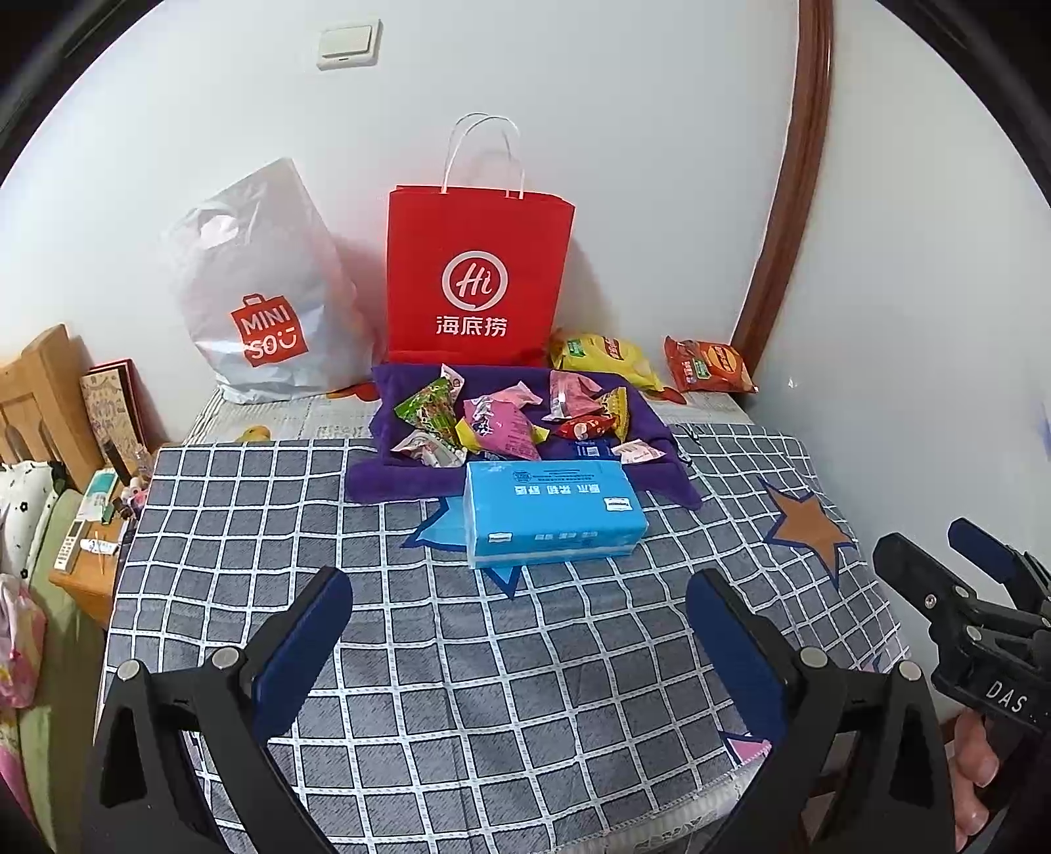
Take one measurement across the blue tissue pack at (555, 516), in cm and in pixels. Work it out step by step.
Actual size ≈ 9.4 cm
Opposite edges: (554, 460), (556, 561)
Size in the image = √((556 - 554)² + (561 - 460)²) = 101 px
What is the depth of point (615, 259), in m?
0.62
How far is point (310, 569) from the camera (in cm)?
31.6
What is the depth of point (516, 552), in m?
0.34
